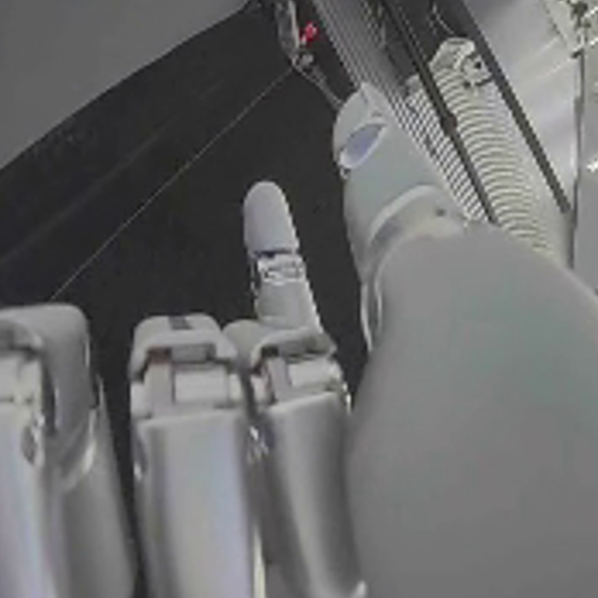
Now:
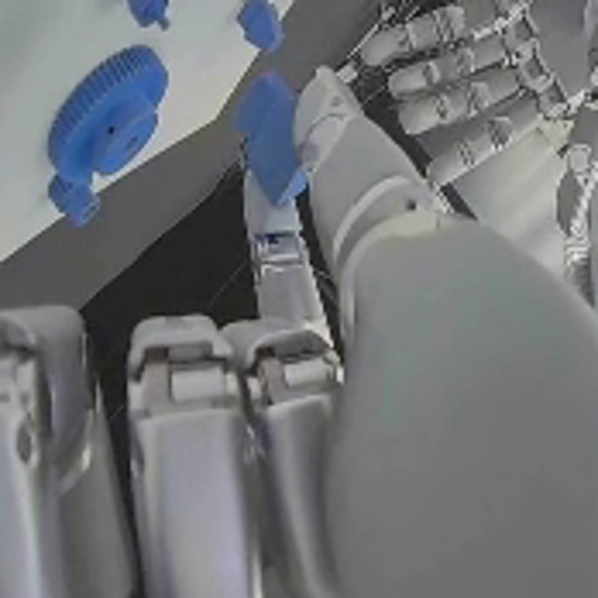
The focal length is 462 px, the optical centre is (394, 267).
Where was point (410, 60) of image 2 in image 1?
out of view
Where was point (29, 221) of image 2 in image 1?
out of view
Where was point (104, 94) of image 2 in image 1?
out of view
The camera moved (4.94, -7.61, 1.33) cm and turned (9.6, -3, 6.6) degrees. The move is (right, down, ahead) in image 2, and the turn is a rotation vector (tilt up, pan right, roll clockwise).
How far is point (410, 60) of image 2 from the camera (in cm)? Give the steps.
Same point in image 1: out of view, so can't triangulate
Depth by eye ≈ 28.2 cm
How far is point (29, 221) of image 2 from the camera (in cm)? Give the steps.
Same point in image 1: out of view, so can't triangulate
Depth by eye ≈ 18.7 cm
